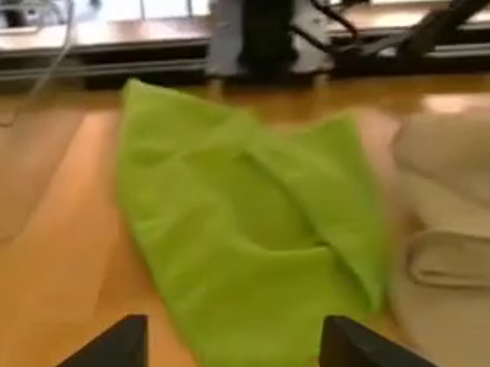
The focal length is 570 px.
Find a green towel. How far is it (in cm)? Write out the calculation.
Position in the image: (250, 204)
Edge pixels: (132, 230), (386, 253)
Span in the image = √((386 - 132)² + (253 - 230)²) = 255 px
Physical span ≈ 18.7 cm
Distance from the camera = focal length × physical span / span in the image = 570 × 18.7 / 255 = 41.8 cm
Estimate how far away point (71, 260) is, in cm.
44.1
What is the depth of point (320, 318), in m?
0.38
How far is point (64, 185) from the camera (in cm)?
50.8
